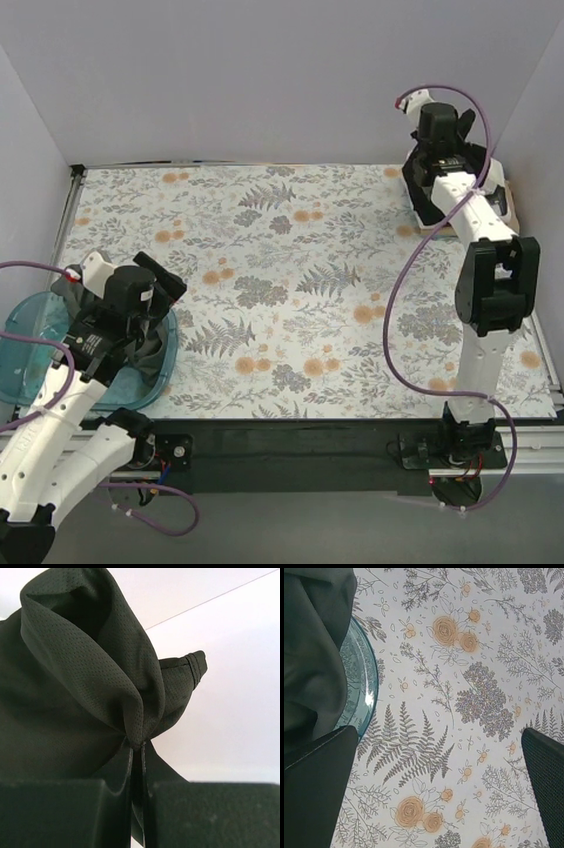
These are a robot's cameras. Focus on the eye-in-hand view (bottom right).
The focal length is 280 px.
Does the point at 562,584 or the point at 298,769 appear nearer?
the point at 298,769

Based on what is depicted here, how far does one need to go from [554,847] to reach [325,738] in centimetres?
10.5

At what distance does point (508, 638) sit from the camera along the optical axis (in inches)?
16.71

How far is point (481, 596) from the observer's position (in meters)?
0.394

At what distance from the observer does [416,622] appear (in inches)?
13.66

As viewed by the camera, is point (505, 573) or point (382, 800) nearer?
point (382, 800)

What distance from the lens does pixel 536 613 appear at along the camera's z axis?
0.451 meters

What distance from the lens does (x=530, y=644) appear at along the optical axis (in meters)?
0.448

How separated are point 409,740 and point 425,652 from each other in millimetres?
113

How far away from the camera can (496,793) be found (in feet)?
1.417

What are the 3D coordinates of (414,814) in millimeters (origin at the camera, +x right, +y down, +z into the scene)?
(-12, 135, 363)

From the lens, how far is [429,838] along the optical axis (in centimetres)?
37.6

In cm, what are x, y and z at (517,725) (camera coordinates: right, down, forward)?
(15.0, 2.8, 44.5)

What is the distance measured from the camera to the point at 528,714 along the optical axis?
17.95 inches

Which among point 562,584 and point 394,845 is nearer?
point 394,845

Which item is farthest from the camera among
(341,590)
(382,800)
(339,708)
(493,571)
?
(493,571)

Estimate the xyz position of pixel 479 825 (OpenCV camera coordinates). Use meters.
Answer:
(0.083, 0.174, 0.418)

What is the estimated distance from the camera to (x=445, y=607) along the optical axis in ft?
1.202

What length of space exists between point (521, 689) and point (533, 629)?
0.102 m

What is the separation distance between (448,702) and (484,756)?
0.343ft

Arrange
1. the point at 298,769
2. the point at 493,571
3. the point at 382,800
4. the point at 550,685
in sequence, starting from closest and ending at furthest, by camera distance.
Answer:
the point at 298,769 < the point at 382,800 < the point at 493,571 < the point at 550,685

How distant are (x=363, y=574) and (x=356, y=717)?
17.4cm

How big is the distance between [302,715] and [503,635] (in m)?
0.309
